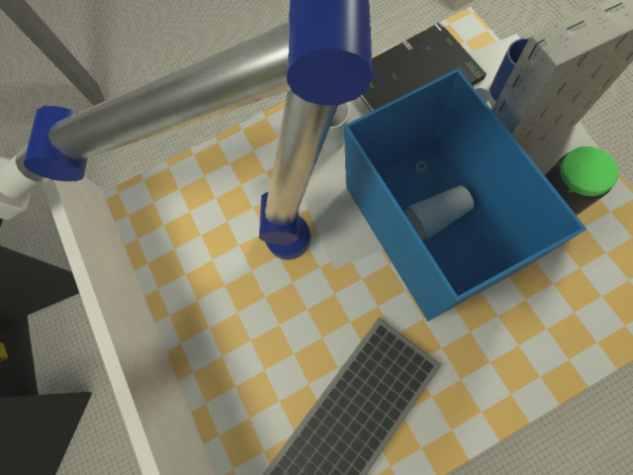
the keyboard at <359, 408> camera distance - 0.700m
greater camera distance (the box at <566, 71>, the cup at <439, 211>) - the cup
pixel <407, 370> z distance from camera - 0.709m
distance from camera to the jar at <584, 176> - 0.665m
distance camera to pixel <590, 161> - 0.672m
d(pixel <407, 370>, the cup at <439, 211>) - 0.278m
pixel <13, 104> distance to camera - 1.979m
